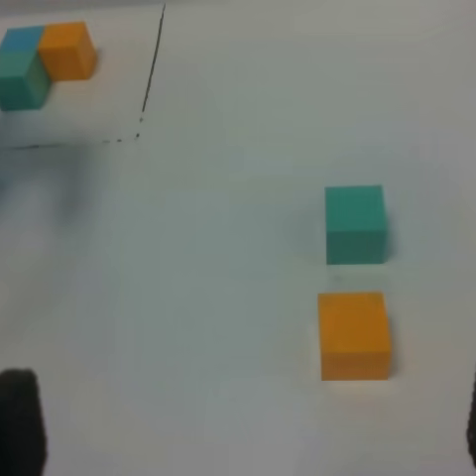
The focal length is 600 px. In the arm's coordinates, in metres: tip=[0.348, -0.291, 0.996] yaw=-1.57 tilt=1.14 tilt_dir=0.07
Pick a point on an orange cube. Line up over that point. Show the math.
Orange cube: at (354, 335)
Spot straight below the gripper: below the picture
Error right in the picture ≈ 0.047 m
Error up in the picture ≈ 0.131 m
Picture right, in the arm's axes = (cos(yaw), sin(yaw)) = (cos(-1.57), sin(-1.57)) = (0.001, -1.000)
Picture up, in the arm's axes = (-sin(yaw), cos(yaw)) = (1.000, 0.001)
Move = error right * picture right + error up * picture up = 0.047 * (0.001, -1.000) + 0.131 * (1.000, 0.001) = (0.131, -0.047) m
Goal = tip + move = (0.348, -0.291) + (0.131, -0.047) = (0.479, -0.338) m
Distance to move = sqrt(0.131^2 + (-0.047)^2) = 0.139 m
Lined up before moving (within 0.02 m)? 0.139 >= 0.02, so no
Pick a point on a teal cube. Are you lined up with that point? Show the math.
Teal cube: at (356, 225)
Spot straight below the gripper: below the picture
Error right in the picture ≈ 0.060 m
Error up in the picture ≈ 0.209 m
Picture right, in the arm's axes = (cos(yaw), sin(yaw)) = (cos(-1.57), sin(-1.57)) = (0.001, -1.000)
Picture up, in the arm's axes = (-sin(yaw), cos(yaw)) = (1.000, 0.001)
Move = error right * picture right + error up * picture up = 0.060 * (0.001, -1.000) + 0.209 * (1.000, 0.001) = (0.209, -0.060) m
Goal = tip + move = (0.348, -0.291) + (0.209, -0.060) = (0.557, -0.351) m
Distance to move = sqrt(0.209^2 + (-0.060)^2) = 0.217 m
Lined up (within 0.02 m)? 0.217 >= 0.02, so no
